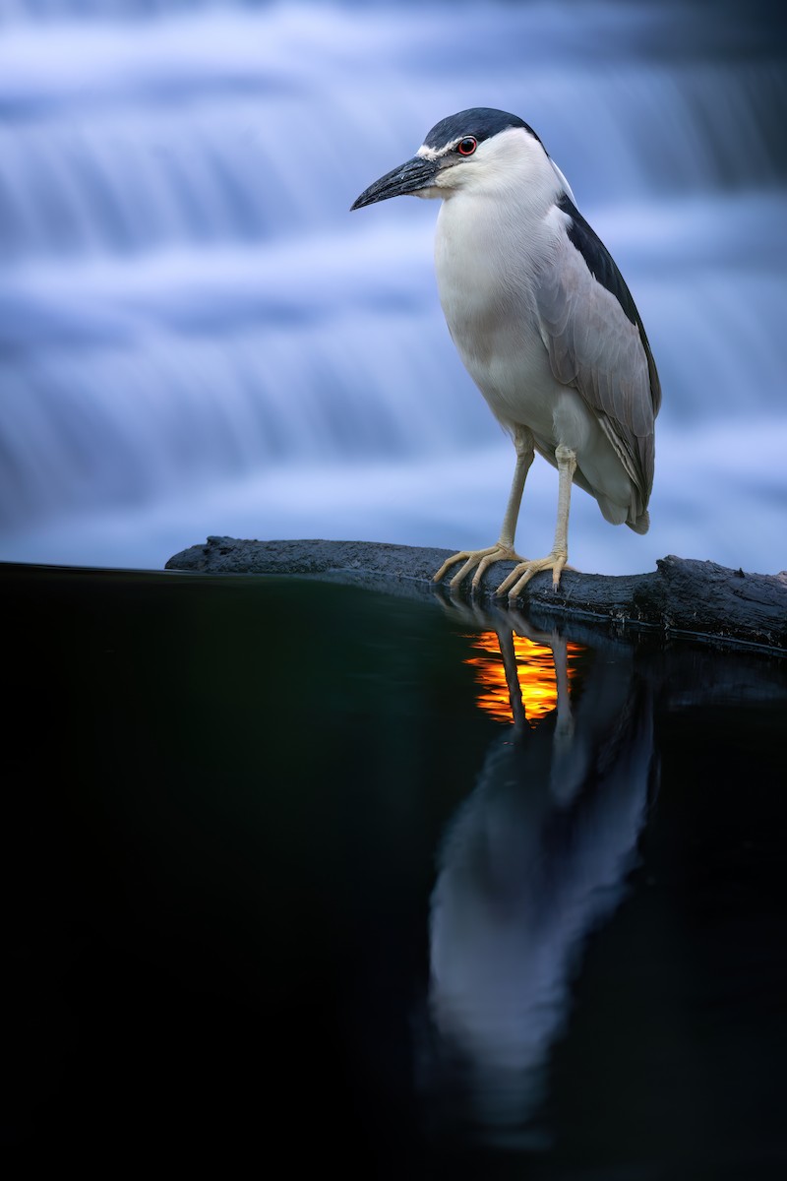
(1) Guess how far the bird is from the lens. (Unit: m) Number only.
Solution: 1.46
